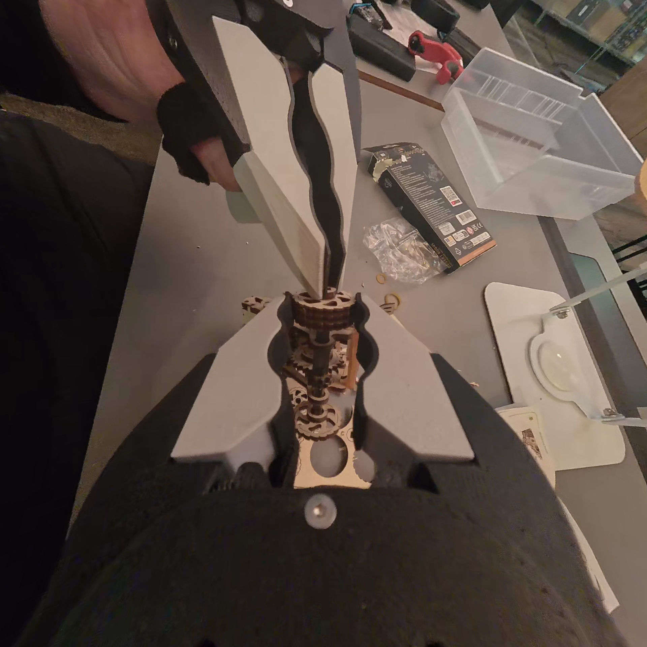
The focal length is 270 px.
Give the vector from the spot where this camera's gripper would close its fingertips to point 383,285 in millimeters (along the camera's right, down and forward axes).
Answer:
(68, -29, 156)

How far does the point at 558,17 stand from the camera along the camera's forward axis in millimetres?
3226

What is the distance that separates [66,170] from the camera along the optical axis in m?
0.242

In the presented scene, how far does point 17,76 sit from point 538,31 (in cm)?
535.0

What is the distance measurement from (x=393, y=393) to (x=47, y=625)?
0.076m

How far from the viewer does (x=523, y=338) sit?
13.61 inches

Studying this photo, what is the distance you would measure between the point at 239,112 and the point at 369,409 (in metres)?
0.108

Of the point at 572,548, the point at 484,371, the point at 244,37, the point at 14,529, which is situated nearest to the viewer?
the point at 572,548

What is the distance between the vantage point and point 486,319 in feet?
1.123

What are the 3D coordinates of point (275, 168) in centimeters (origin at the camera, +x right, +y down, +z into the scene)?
(-1.8, -5.9, 10.4)

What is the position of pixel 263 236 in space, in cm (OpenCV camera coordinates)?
(-6.2, -9.0, 27.9)

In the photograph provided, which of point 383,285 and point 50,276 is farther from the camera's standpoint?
point 383,285

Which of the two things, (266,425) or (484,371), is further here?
(484,371)

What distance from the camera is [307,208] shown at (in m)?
0.114

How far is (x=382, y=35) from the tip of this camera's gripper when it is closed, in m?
0.575

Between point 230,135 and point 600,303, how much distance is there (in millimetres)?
593

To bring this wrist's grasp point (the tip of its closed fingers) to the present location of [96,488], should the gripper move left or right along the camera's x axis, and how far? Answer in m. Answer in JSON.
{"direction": "left", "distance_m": 0.048}

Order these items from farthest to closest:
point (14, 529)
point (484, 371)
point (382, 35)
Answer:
1. point (382, 35)
2. point (484, 371)
3. point (14, 529)

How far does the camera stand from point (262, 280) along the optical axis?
0.261 m

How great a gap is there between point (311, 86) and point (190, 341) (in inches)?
7.35

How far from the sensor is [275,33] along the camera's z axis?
0.370 ft

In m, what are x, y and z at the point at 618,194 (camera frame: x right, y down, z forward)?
(0.482, -0.210, 0.443)

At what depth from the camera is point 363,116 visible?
16.21 inches

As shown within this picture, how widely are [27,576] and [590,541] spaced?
1.501 ft

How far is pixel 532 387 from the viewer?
1.052 feet

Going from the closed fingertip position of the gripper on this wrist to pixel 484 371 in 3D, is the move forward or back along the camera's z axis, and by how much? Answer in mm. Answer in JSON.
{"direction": "forward", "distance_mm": 158}
